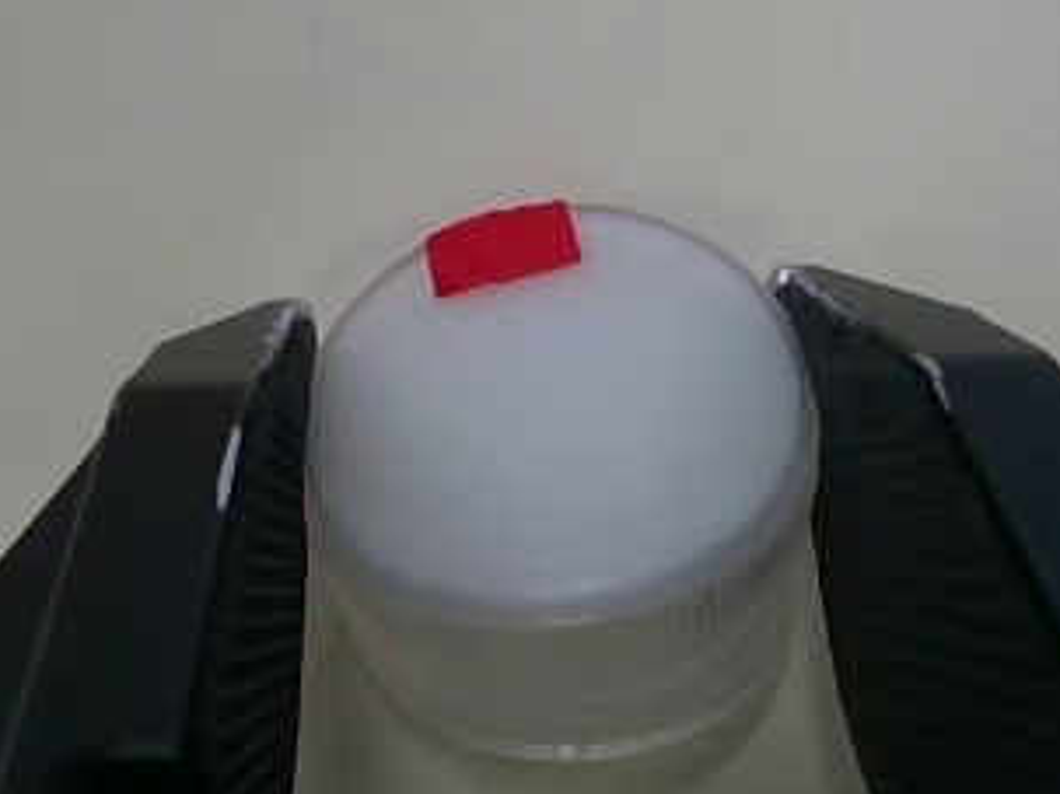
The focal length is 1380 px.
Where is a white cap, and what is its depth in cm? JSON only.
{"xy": [564, 417], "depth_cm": 8.6}
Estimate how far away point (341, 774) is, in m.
0.093
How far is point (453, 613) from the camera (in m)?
0.082
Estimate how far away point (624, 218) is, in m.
0.101
